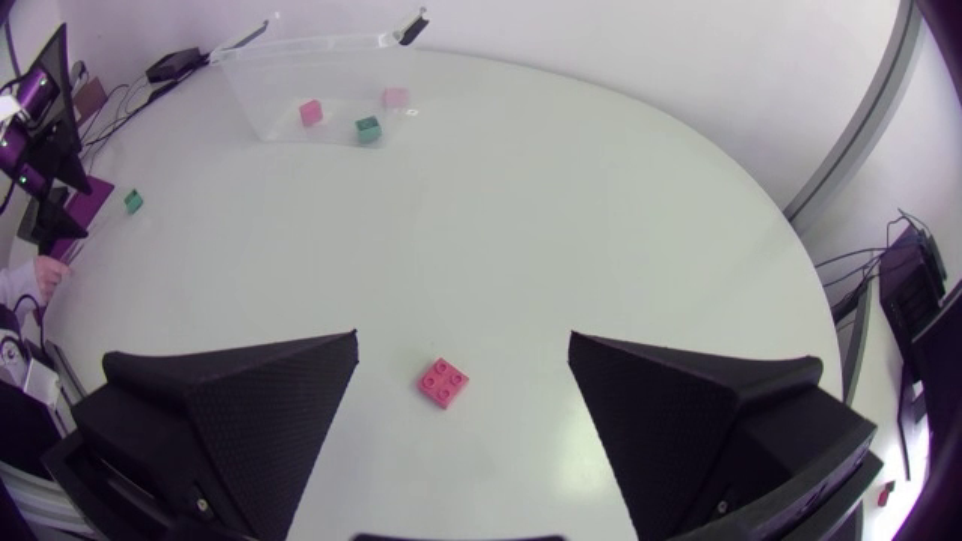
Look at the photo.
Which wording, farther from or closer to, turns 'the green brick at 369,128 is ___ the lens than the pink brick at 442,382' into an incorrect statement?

Closer to

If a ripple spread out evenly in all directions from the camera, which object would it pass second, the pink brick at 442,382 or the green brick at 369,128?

The green brick

